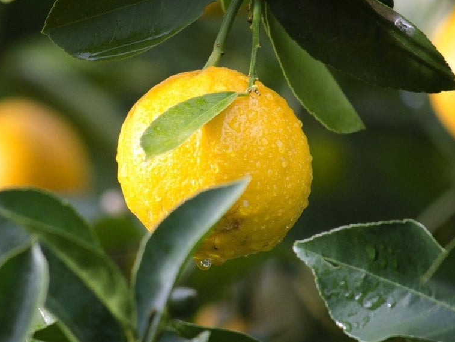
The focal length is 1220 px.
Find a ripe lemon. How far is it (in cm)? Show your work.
Location: (220, 161)
Opposite edges: (124, 124), (307, 198)
Span in pixels = √((307 - 124)² + (198 - 124)²) = 197 px
True span ≈ 5.9 cm
Depth = focal length · true span / span in pixels = 1220 · 5.9 / 197 = 36.5 cm
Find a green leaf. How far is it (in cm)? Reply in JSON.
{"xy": [132, 6], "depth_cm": 37.3}
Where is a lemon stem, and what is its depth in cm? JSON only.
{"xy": [254, 37], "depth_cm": 36.5}
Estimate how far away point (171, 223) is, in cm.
32.7
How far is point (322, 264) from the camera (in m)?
0.353
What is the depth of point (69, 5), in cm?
36.7
